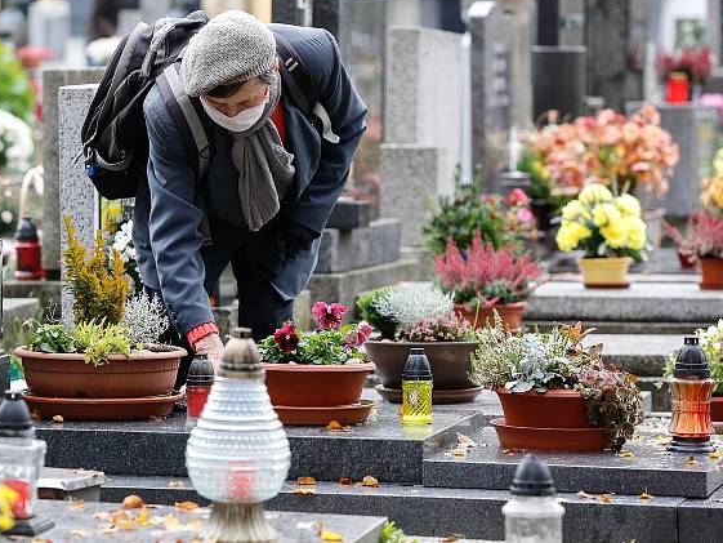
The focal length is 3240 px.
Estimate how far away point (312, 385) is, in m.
11.271
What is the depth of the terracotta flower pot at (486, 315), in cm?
1513.8
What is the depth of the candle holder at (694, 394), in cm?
1103.0
